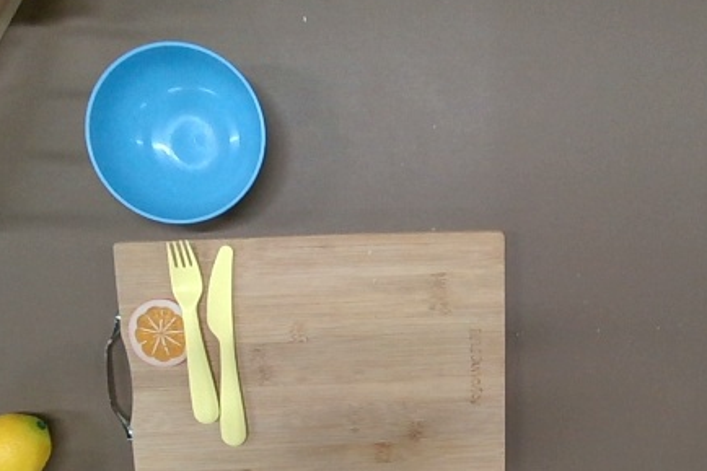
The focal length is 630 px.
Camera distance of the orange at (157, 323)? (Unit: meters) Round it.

about 0.53 meters

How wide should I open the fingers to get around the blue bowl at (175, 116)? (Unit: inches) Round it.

about 5 inches

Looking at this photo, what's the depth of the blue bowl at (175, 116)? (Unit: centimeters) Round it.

about 51 centimeters

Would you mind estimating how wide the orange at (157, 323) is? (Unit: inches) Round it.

about 2 inches

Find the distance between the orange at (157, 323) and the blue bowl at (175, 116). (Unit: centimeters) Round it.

about 17 centimeters

